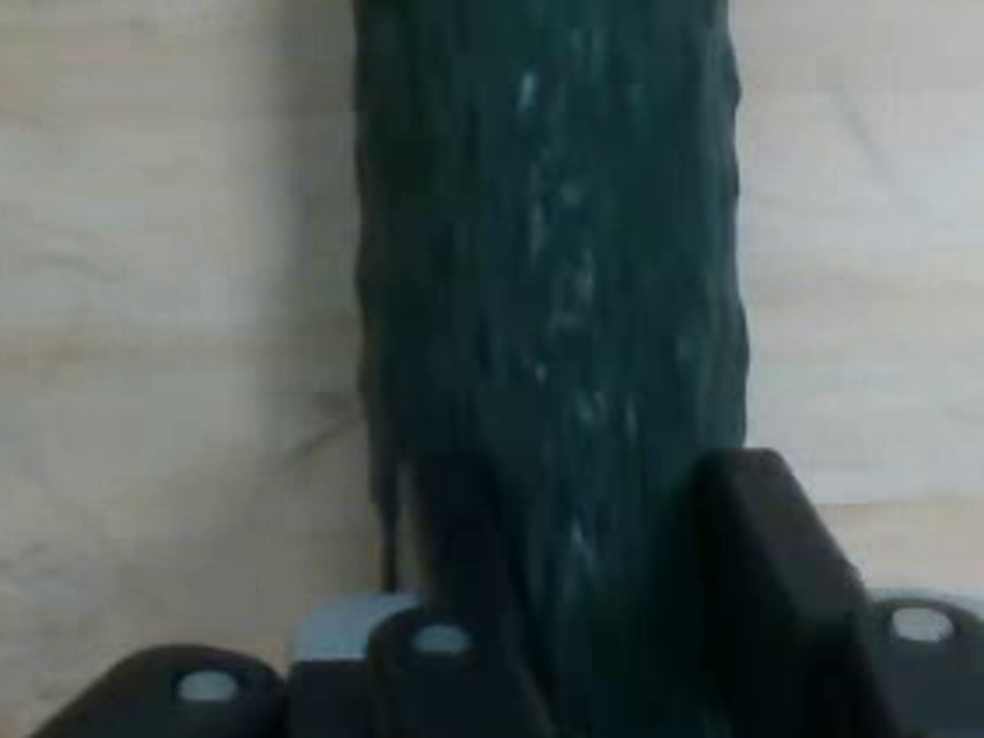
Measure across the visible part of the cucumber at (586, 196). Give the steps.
Real size ≈ 3.5 cm
Endpoints: (362, 206), (736, 190)
Size in pixels = √((736 - 362)² + (206 - 190)²) = 374 px
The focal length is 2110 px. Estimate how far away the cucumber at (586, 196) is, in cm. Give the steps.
Distance from the camera = focal length × real size / size in pixels = 2110 × 3.5 / 374 = 19.7 cm
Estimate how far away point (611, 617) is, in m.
0.184
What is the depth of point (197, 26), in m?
0.249
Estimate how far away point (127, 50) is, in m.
0.248
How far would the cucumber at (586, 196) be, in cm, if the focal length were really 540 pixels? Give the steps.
Distance from the camera = focal length × real size / size in pixels = 540 × 3.5 / 374 = 5.1 cm
